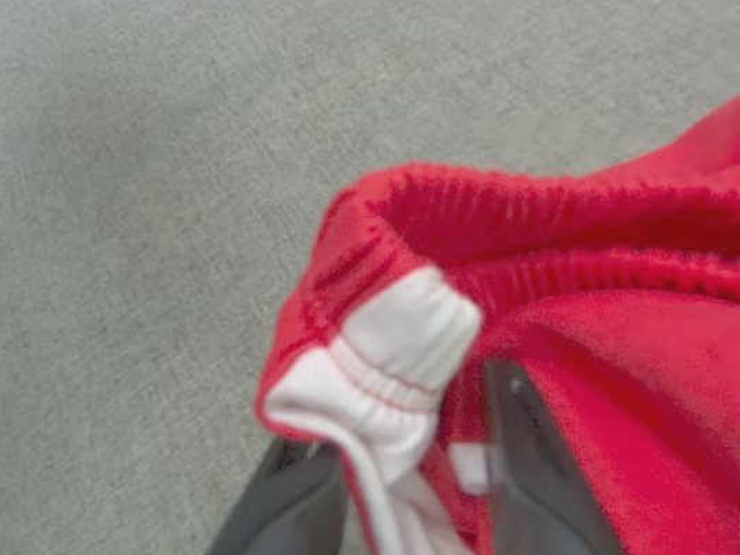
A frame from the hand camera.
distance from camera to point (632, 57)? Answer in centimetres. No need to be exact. 18 cm.
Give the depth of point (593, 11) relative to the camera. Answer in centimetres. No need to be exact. 19 cm.
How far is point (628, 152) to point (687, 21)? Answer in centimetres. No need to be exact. 6 cm.
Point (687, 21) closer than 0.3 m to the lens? Yes.
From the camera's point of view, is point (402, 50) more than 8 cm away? Yes.
